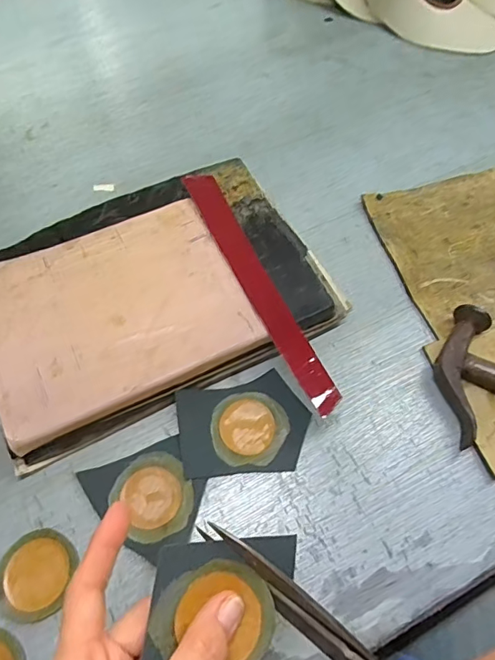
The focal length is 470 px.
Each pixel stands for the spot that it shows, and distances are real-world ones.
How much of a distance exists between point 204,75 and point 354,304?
1.308ft

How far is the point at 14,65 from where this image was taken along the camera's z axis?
631 millimetres

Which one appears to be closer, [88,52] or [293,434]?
[293,434]

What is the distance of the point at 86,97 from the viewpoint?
0.595 metres

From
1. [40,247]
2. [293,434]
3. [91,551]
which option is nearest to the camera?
[91,551]

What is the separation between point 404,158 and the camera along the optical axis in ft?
1.796

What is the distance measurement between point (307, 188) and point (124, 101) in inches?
10.41

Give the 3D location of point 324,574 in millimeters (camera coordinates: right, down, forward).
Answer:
(56, 178, 346)

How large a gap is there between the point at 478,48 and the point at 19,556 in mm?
794

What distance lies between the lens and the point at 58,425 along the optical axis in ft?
1.182

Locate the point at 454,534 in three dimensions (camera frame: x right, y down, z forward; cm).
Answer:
(15.7, 15.5, 35.9)

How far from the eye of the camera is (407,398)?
1.341ft

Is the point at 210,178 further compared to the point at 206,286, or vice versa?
the point at 210,178

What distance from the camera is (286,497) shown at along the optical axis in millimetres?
371

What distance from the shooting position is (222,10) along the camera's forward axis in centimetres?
73.1

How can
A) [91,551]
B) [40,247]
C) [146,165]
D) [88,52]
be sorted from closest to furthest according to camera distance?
[91,551] → [40,247] → [146,165] → [88,52]

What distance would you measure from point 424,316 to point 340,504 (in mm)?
189

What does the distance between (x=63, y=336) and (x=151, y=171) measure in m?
0.241

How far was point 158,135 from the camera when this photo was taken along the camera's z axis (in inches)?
22.33

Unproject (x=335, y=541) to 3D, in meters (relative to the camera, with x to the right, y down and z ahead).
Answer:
(0.066, 0.159, 0.357)

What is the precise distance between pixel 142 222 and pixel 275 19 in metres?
0.469

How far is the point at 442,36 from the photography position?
0.660 m
